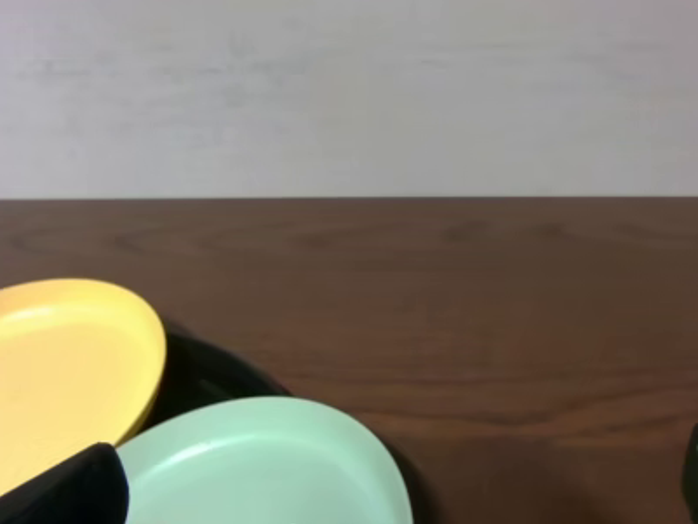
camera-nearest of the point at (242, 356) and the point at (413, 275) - the point at (242, 356)
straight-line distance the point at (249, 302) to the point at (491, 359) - 0.199 m
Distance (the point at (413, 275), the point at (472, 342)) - 0.102 m
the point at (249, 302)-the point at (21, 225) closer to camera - the point at (249, 302)
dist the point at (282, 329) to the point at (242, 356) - 0.038 m
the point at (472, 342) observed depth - 0.387 m
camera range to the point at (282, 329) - 0.422 m
